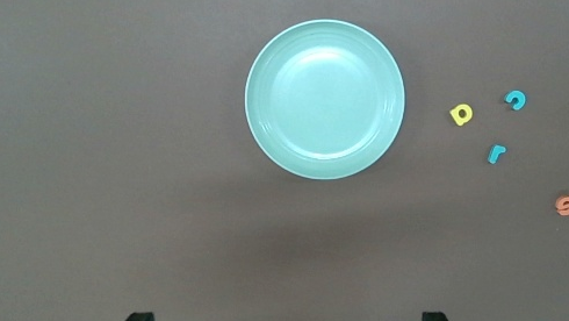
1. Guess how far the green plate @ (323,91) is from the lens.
573 millimeters
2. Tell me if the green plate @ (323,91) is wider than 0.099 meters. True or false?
true
